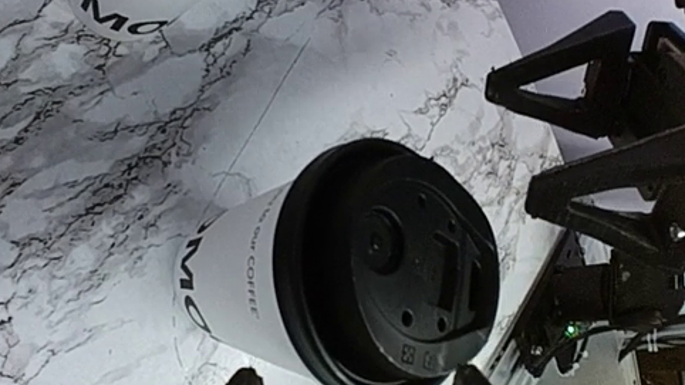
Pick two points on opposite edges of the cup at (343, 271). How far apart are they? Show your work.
True size ≈ 7.9 cm
Endpoints: (297, 373), (401, 145)
Apparent size = √((401 - 297)² + (373 - 145)²) = 251 px
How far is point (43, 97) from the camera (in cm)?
18.6
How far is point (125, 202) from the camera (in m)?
0.204
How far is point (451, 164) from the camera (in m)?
0.391
